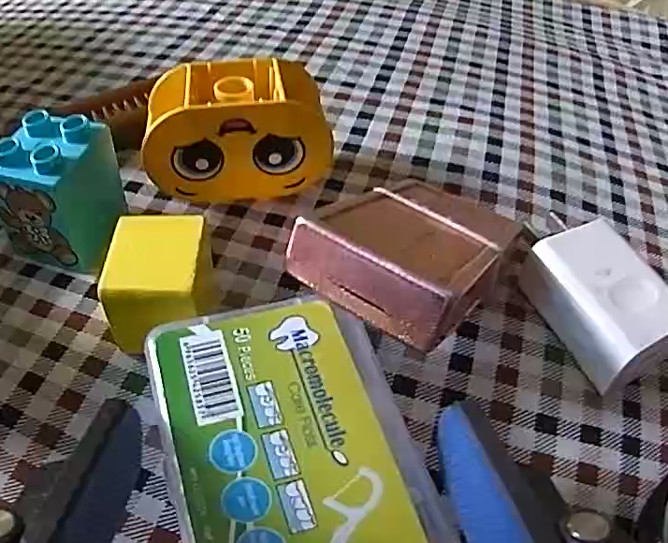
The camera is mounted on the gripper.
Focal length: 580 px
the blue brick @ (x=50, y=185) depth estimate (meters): 0.145
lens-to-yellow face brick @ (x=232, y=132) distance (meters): 0.173
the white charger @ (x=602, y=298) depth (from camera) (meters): 0.151
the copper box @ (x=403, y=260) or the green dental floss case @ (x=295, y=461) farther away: copper box
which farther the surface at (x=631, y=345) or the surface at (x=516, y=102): surface at (x=516, y=102)
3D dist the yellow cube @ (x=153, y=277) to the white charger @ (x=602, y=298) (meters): 0.122
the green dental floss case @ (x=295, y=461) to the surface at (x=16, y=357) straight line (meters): 0.094
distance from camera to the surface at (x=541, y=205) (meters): 0.205
